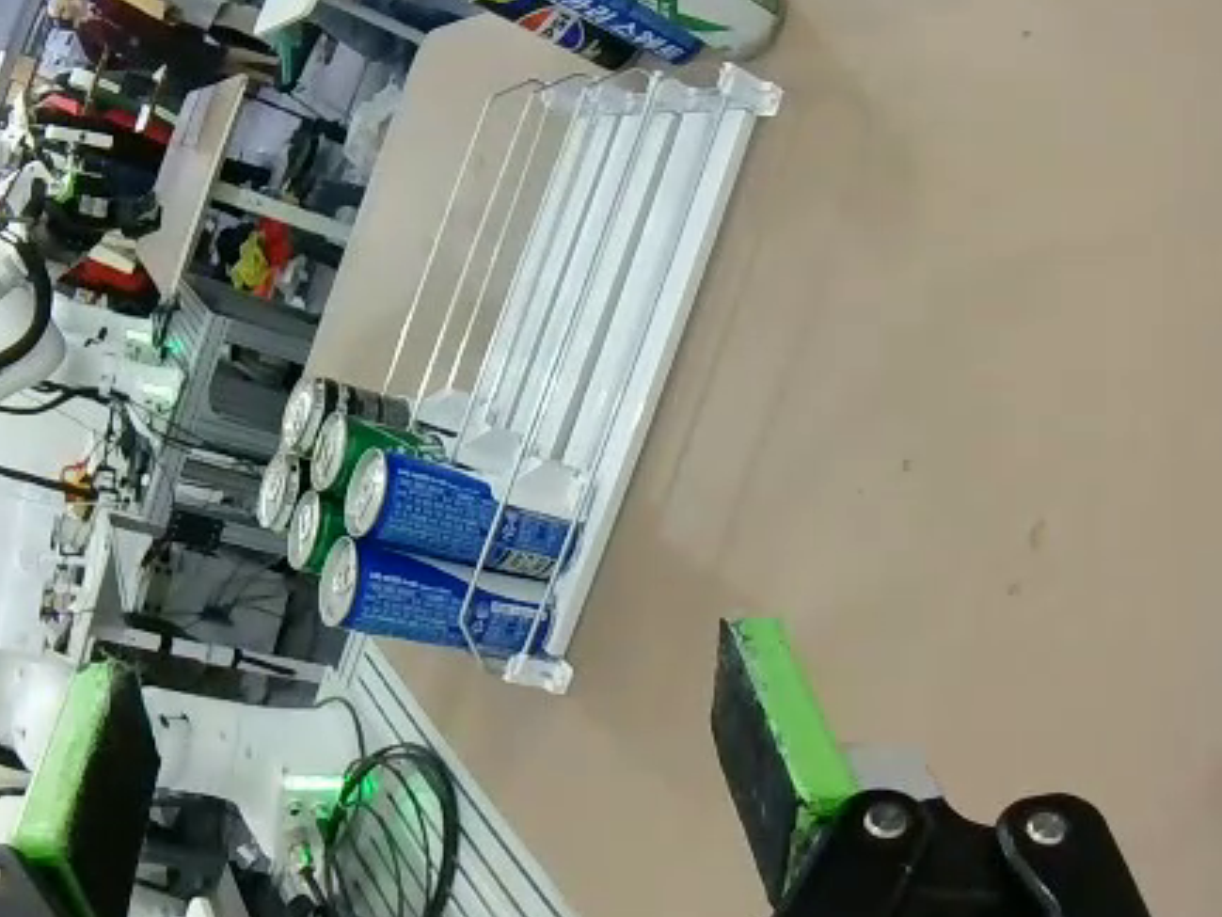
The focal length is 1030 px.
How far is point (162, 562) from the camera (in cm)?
336.2
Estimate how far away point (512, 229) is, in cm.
82.4
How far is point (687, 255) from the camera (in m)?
0.591
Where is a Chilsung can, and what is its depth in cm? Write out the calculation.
Pixel: (314, 399)
Endpoints: (283, 417), (410, 417)
Size in pixels = 410 - 283 = 127 px
Real size: about 8.8 cm
Distance from the camera = focal length * real size / size in pixels = 1030 * 8.8 / 127 = 71.4 cm
